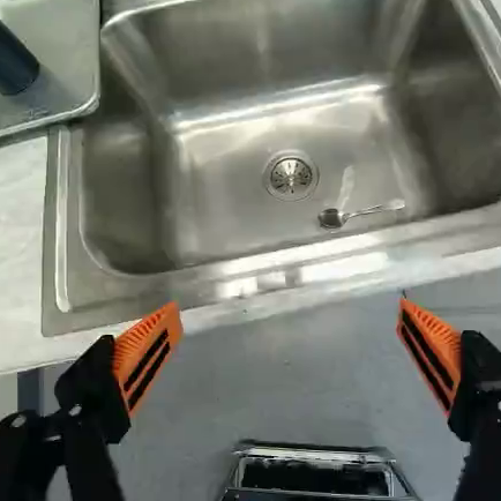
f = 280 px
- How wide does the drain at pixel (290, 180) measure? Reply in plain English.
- Side to side, the width of the drain at pixel (290, 180) is about 106 mm.
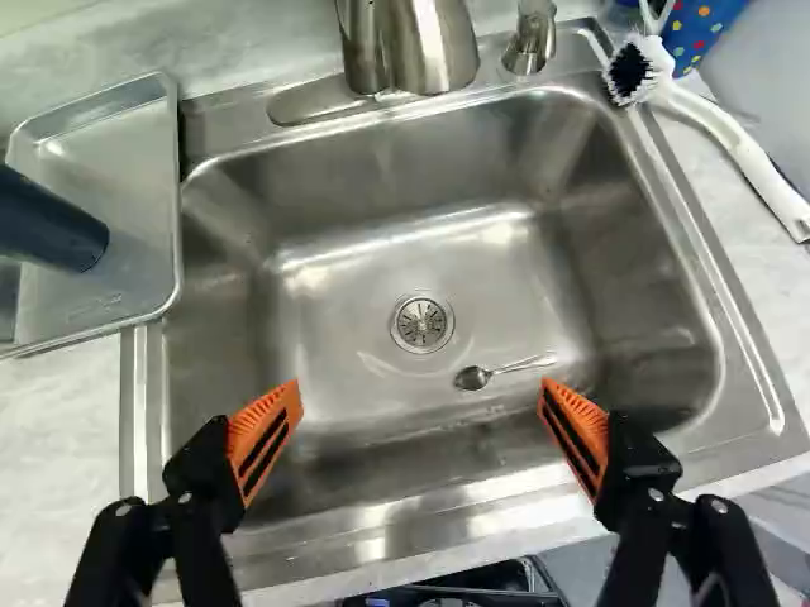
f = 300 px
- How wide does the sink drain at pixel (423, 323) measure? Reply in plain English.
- Side to side, the width of the sink drain at pixel (423, 323) is about 103 mm.
